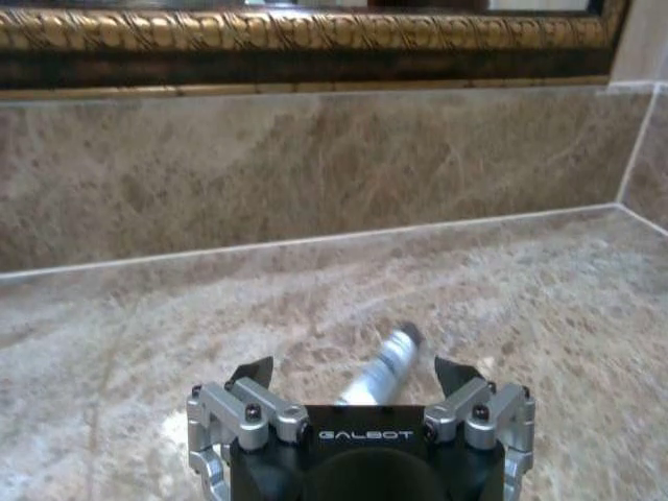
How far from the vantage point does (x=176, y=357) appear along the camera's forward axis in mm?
269

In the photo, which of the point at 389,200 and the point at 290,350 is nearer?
the point at 290,350

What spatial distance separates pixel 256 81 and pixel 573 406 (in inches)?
13.15

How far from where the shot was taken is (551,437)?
0.224 m

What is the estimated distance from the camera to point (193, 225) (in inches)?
14.21

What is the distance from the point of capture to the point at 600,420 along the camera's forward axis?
0.769 ft

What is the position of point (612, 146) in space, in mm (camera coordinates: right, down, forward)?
(358, -108, 438)

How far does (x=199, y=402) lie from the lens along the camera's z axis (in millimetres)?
147

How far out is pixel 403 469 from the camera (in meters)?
0.109

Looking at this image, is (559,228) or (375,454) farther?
(559,228)

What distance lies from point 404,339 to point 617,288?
24.4 centimetres

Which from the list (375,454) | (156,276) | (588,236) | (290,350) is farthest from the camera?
(588,236)

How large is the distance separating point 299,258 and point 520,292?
228 mm

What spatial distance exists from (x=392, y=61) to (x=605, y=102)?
0.282 meters

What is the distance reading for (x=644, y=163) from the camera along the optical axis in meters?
0.438

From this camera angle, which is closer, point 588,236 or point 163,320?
point 163,320

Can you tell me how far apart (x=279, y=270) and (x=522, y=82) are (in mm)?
314

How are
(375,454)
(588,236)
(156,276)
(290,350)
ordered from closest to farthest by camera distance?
1. (375,454)
2. (290,350)
3. (156,276)
4. (588,236)

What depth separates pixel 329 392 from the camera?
24.9 centimetres

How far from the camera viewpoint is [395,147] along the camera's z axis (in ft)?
1.242

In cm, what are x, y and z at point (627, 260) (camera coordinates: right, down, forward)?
(33.1, 0.2, 38.3)

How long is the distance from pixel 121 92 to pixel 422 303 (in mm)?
311

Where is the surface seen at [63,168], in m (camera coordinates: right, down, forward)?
(-0.255, -0.062, 0.315)
